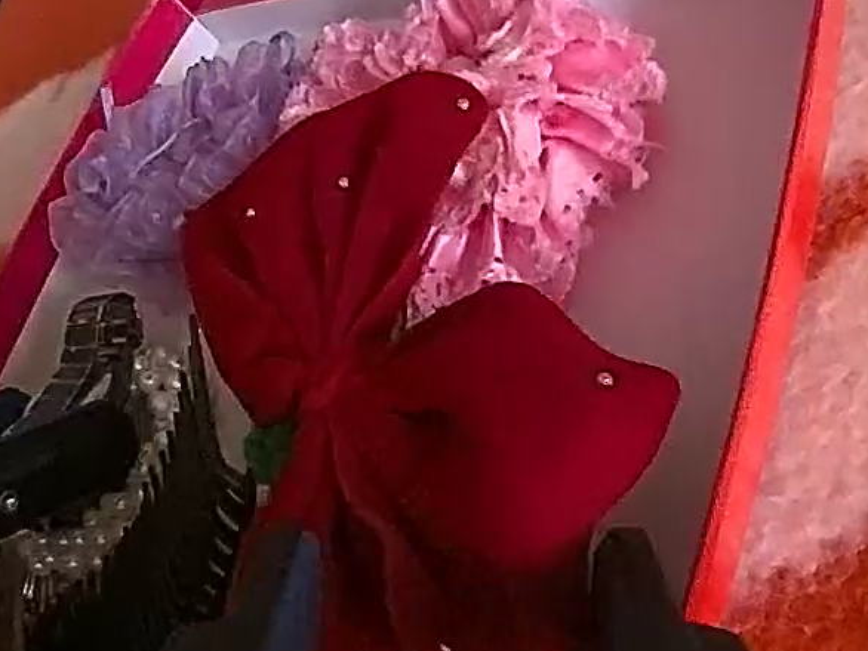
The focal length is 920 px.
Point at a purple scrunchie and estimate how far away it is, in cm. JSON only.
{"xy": [165, 160], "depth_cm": 22.3}
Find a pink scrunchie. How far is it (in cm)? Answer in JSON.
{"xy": [542, 130], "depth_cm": 16.3}
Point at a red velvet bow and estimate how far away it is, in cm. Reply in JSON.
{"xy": [453, 456], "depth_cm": 12.8}
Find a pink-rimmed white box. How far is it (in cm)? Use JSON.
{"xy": [765, 366], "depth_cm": 13.3}
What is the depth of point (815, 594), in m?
0.135
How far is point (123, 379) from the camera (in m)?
0.212
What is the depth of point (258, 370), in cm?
16.4
